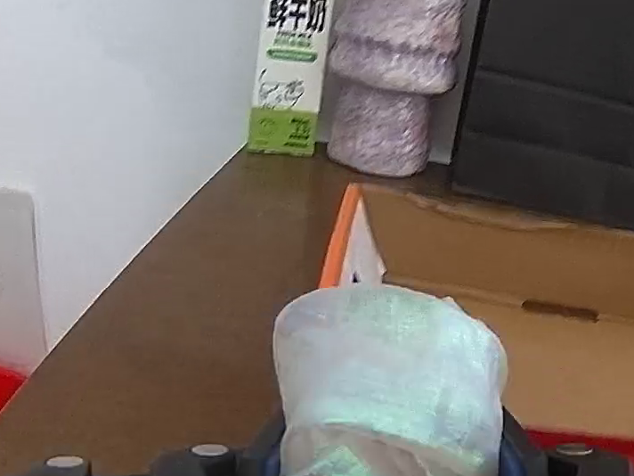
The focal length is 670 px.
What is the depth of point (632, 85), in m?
0.616
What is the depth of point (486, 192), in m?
0.672
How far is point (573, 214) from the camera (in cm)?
67.3
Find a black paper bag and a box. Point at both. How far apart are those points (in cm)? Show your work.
Black paper bag: at (610, 12), depth ~ 59.4 cm
Box: at (298, 12), depth ~ 63.3 cm
Offset in the image plane ~ 30.7 cm
Depth offset = 63.3 - 59.4 = 3.9 cm
Distance = sqrt(offset in the image plane**2 + depth offset**2) = sqrt(30.7**2 + 3.9**2) = 30.9 cm
